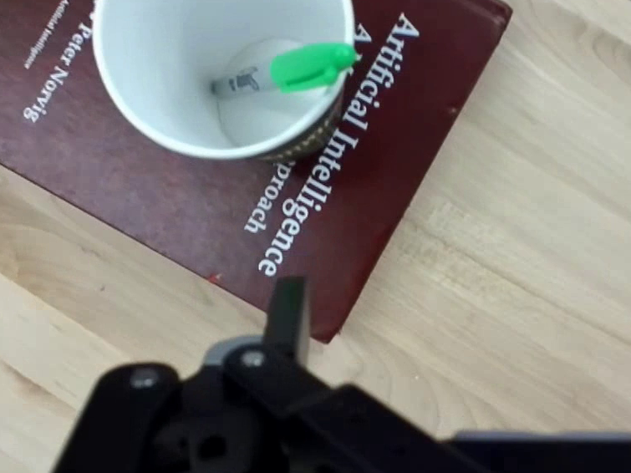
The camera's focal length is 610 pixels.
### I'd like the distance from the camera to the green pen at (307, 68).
0.199 m

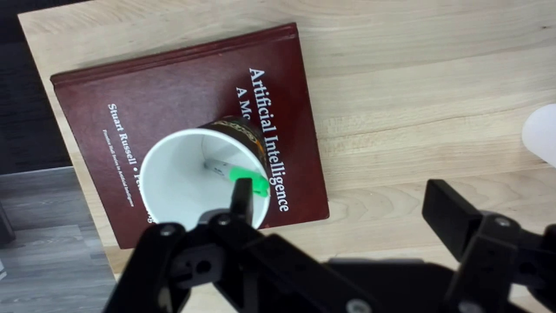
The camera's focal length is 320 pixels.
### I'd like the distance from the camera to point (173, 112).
0.311 m

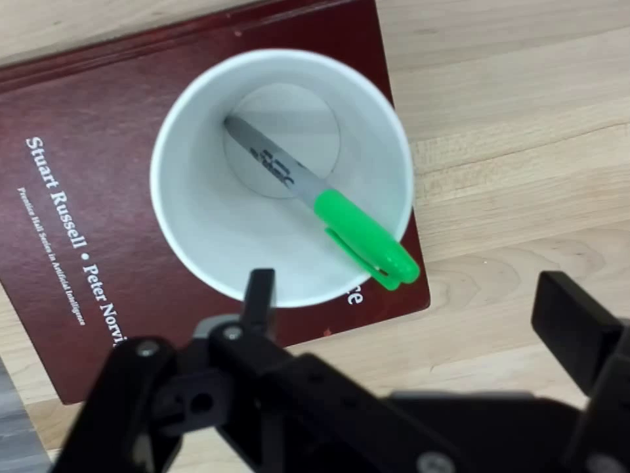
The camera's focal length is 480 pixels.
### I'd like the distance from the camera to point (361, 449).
0.073 m

